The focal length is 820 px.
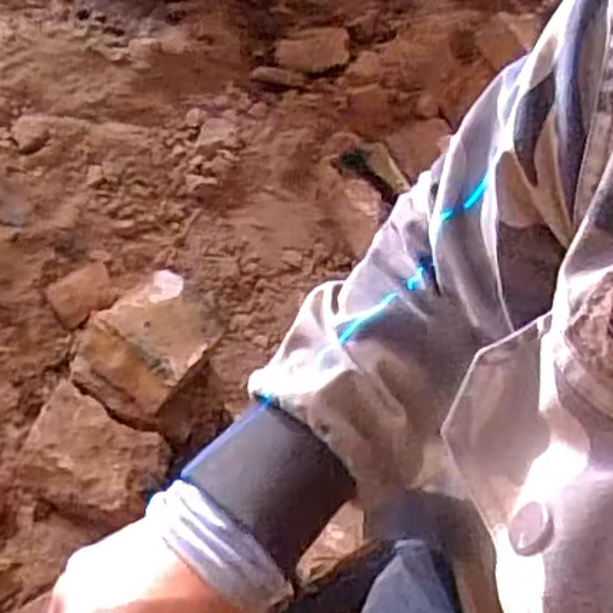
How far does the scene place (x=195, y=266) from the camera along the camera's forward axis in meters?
1.063

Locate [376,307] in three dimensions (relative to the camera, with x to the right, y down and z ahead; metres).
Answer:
(0.034, 0.000, 0.410)

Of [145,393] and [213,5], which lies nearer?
[145,393]

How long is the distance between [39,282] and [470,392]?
0.772 meters

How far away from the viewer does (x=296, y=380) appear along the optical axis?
41.2cm

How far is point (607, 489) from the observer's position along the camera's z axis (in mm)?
251

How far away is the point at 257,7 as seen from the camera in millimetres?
1322

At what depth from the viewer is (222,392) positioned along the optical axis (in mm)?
987

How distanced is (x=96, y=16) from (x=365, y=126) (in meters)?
0.453

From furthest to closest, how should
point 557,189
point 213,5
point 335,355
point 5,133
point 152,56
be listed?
point 213,5 → point 152,56 → point 5,133 → point 335,355 → point 557,189

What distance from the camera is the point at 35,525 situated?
83.4 centimetres

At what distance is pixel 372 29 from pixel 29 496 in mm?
938

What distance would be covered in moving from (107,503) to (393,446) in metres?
0.488

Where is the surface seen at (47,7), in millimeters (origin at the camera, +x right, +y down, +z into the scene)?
(-404, -465, 1214)

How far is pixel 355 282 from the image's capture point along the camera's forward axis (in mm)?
431

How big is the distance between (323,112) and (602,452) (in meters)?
1.035

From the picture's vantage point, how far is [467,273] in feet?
1.244

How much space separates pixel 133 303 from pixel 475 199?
1.816ft

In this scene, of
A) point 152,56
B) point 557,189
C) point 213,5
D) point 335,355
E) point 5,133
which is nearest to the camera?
point 557,189

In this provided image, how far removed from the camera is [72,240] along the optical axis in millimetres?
1007

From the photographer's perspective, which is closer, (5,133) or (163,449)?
(163,449)

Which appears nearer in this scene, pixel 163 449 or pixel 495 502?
pixel 495 502

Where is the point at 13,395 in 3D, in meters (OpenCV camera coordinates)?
(-0.323, 0.097, 0.893)
